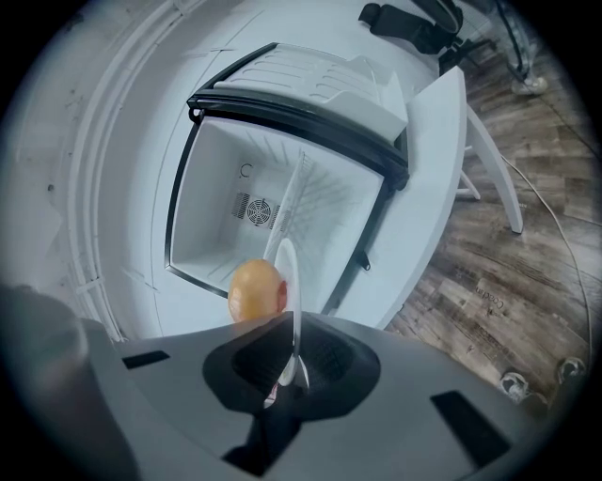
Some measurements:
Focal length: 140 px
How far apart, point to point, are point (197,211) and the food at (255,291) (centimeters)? 33.9 centimeters
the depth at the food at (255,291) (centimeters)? 12.9 centimeters
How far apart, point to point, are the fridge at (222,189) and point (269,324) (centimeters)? 45.9 centimeters
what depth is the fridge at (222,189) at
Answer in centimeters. 41.5 centimeters
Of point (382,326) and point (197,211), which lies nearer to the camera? Point (382,326)
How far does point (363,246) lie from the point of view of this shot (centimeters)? 29.7 centimeters
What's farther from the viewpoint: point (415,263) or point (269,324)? Point (415,263)
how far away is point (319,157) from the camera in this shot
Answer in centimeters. 28.0 centimeters
